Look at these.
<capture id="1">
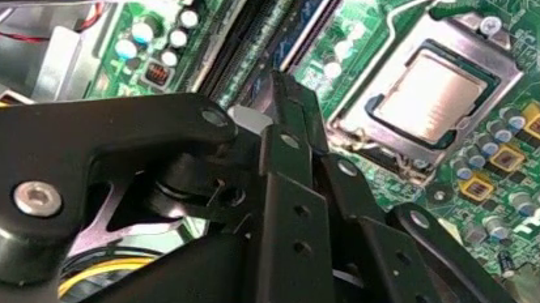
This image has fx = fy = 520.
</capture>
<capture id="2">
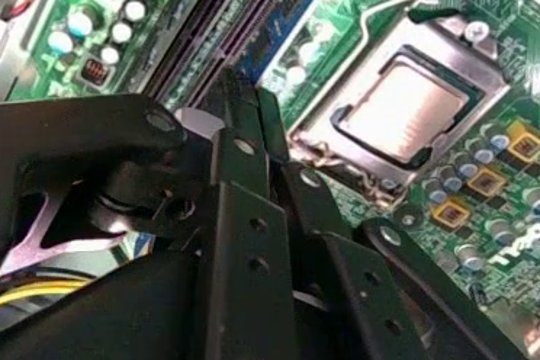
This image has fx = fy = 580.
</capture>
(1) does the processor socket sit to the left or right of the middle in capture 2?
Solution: Right.
